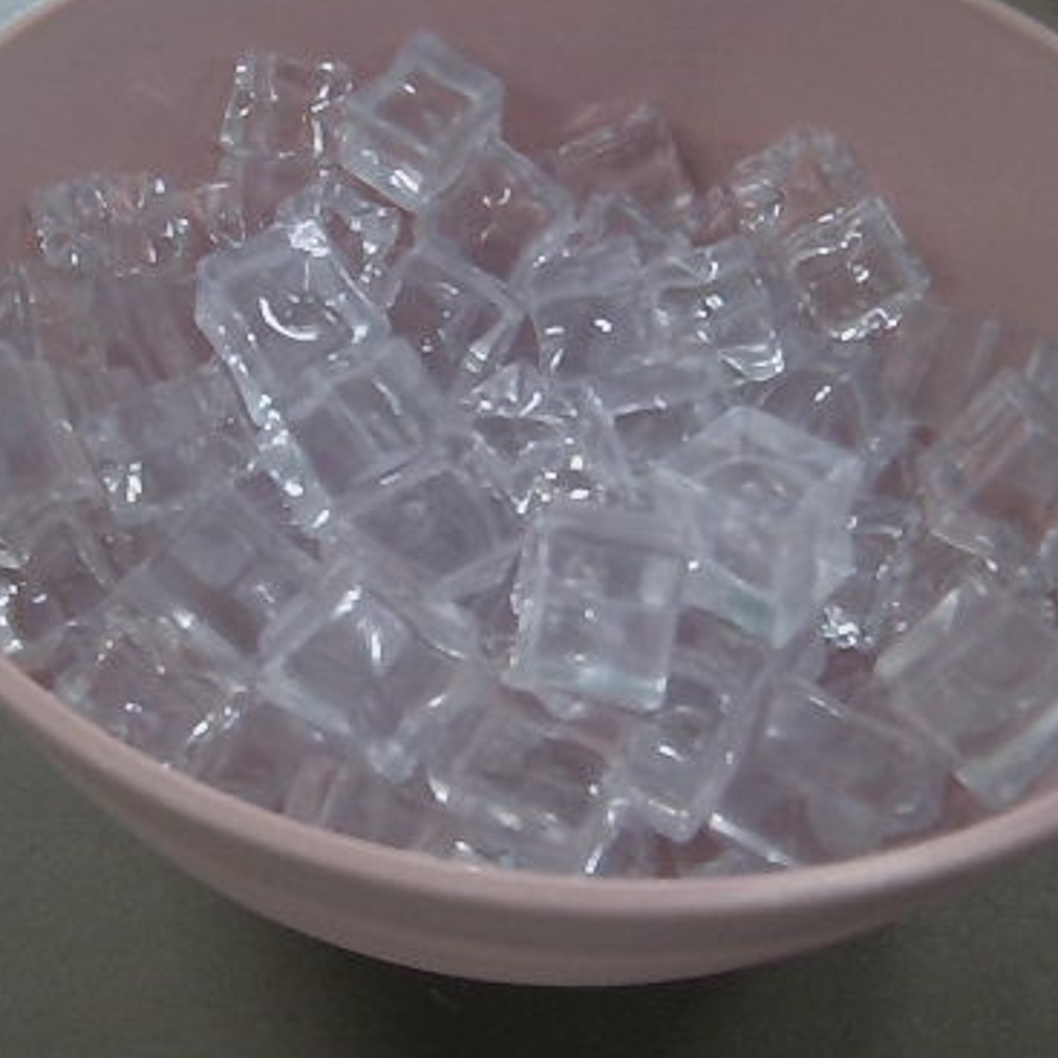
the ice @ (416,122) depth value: 25.2 centimetres
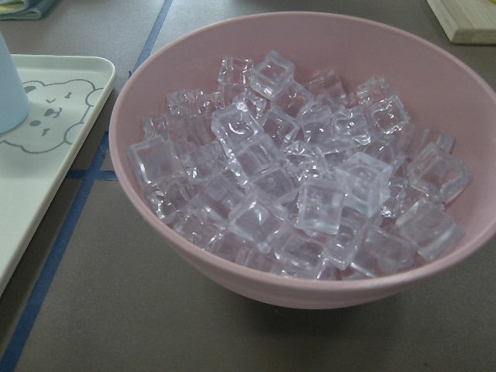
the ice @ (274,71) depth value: 25.1 centimetres
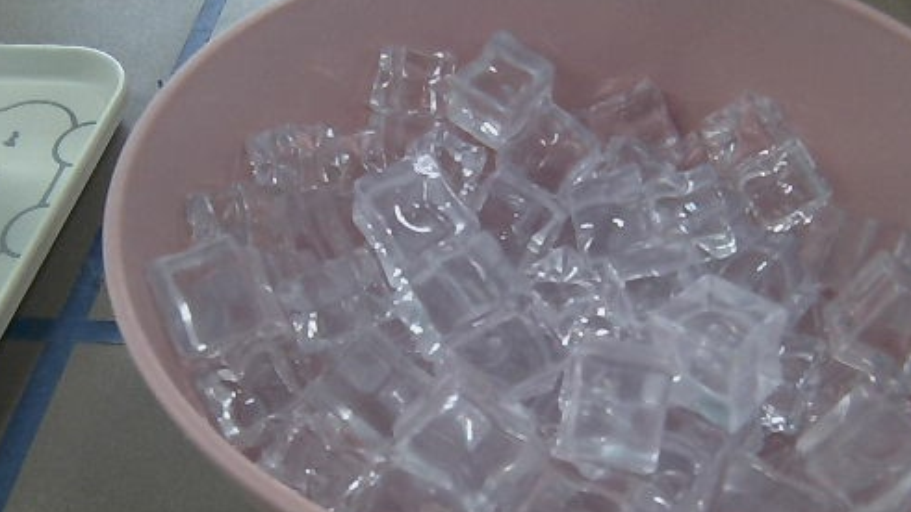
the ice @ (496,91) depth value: 25.0 centimetres
